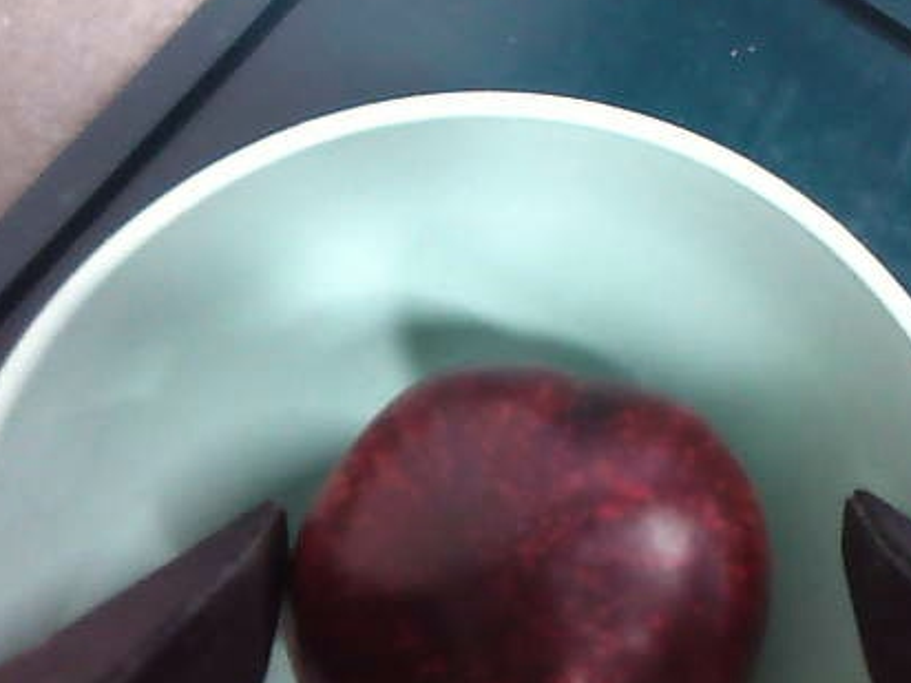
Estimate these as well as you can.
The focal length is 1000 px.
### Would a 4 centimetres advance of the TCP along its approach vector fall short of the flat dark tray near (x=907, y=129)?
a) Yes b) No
a)

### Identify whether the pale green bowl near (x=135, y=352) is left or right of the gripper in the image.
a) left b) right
a)

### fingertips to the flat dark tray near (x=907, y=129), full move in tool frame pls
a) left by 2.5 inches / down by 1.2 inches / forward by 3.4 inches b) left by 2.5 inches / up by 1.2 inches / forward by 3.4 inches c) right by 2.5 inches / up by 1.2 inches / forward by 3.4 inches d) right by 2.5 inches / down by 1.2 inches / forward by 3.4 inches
c)

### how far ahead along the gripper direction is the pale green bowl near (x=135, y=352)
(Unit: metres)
0.012 metres

